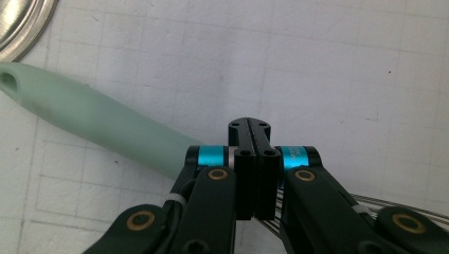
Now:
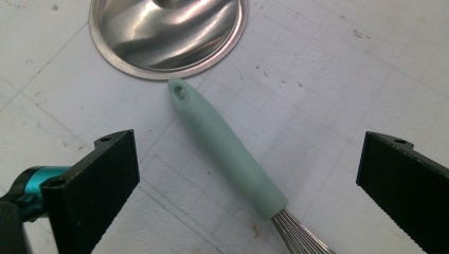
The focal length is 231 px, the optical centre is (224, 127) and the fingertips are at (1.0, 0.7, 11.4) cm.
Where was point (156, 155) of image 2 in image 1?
[41, 174]
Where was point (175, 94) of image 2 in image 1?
[7, 86]
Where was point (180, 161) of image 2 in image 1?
[75, 166]
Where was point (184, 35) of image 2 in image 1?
out of view
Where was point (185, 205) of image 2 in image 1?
[109, 214]
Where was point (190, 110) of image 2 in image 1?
[28, 99]
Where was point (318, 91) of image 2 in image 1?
out of view
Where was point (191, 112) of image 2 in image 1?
[31, 101]
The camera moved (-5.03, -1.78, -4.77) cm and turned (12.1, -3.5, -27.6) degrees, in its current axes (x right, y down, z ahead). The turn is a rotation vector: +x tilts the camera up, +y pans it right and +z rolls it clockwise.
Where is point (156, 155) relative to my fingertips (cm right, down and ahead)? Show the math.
Match in image 1: (41, 174)
Lens distortion: small
With the camera's turn undone = (41, 174) rotated by (-12.1, 3.5, 27.6) degrees = (46, 134)
Disparity in x = 46 − 156 = -110 px
Pixels from centre = 46 − 224 = -178 px
Depth = (focal length × move right − pixels from centre × move ahead) / disparity = (231 × (-5.03) − (-178) × (-4.77)) / (-110) = (-1161.93 − 849.06) / (-110) = -2010.99 / (-110) = 18.3 cm
Right of the camera = (x − centre x) × depth / focal length = (156 − 224) × 18.3 / 231 = -5.4 cm
Down from the camera = (y − centre y) × depth / focal length = (155 − 127) × 18.3 / 231 = 2.2 cm
Offset = (right, down, depth) − fingertips = (-5.4, 2.2, 18.3) − (1.0, 0.7, 11.4) = (-6.4, 1.5, 6.9) cm
Between the fingers? no
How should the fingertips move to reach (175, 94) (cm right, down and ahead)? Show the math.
Match in image 1: (7, 86)
Lens distortion: small
With the camera's turn undone = (7, 86) rotated by (-12.1, 3.5, 27.6) degrees = (70, 51)
Disparity in x = 70 − 175 = -105 px
Pixels from centre = 70 − 224 = -154 px
Depth = (focal length × move right − pixels from centre × move ahead) / disparity = (231 × (-5.03) − (-154) × (-4.77)) / (-105) = (-1161.93 − 734.58) / (-105) = -1896.51 / (-105) = 18.1 cm
Right of the camera = (x − centre x) × depth / focal length = (175 − 224) × 18.1 / 231 = -3.8 cm
Down from the camera = (y − centre y) × depth / focal length = (94 − 127) × 18.1 / 231 = -2.6 cm
Offset = (right, down, depth) − fingertips = (-3.8, -2.6, 18.1) − (1.0, 0.7, 11.4) = (-4.8, -3.3, 6.7) cm
Between the fingers? no
